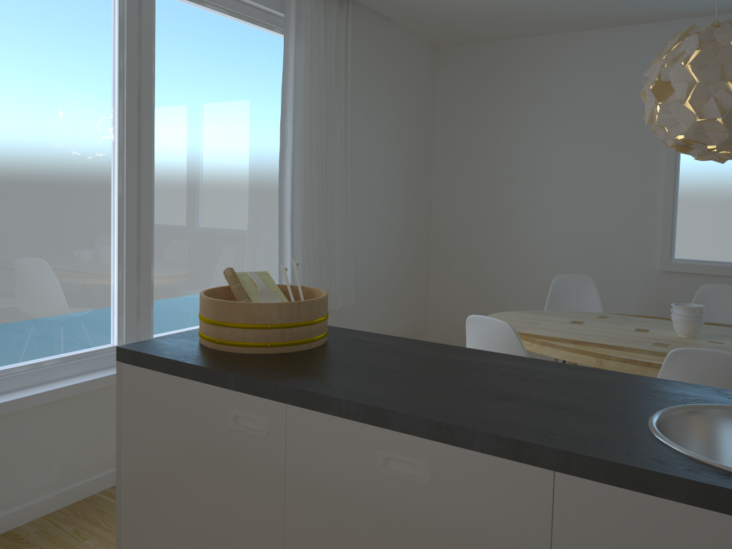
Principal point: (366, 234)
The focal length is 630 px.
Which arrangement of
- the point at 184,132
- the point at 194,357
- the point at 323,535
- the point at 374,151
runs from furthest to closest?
the point at 374,151 → the point at 184,132 → the point at 194,357 → the point at 323,535

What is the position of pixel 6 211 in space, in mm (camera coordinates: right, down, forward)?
(-1461, -95, 2569)

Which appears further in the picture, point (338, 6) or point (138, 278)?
point (338, 6)

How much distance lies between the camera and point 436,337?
18.5 feet

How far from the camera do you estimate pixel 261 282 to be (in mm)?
2010

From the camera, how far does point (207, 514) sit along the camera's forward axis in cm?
157

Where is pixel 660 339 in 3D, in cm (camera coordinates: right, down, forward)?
(143, 51, 307)

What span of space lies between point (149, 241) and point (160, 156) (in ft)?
1.45

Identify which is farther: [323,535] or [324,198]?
[324,198]

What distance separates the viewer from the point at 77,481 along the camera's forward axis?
9.20 feet

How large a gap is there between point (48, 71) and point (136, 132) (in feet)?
1.56

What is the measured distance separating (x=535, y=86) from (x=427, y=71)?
0.92 m

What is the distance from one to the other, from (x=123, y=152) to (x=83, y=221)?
382 mm

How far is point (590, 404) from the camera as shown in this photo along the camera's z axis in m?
1.34

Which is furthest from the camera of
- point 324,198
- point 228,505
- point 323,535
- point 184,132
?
point 324,198

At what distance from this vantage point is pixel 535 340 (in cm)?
300

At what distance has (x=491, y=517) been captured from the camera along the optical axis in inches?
45.9

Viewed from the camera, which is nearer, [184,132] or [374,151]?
[184,132]

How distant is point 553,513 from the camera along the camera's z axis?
110cm

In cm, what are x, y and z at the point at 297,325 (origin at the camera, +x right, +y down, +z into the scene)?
(-19, 25, 173)

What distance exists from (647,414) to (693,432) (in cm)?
13

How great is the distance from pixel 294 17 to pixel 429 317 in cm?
296

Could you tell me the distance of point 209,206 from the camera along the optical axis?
3508mm
